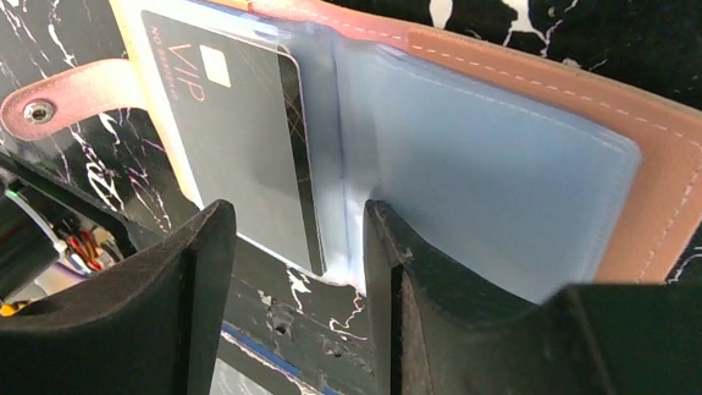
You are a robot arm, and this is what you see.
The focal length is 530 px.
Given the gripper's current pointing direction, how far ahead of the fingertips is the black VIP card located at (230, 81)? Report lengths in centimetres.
2.1 centimetres
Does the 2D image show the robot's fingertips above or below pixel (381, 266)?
Above
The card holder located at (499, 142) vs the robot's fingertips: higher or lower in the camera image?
Higher
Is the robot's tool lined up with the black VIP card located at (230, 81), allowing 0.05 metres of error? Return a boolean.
True
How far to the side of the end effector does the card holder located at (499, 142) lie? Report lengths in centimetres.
Right by 4.2 centimetres
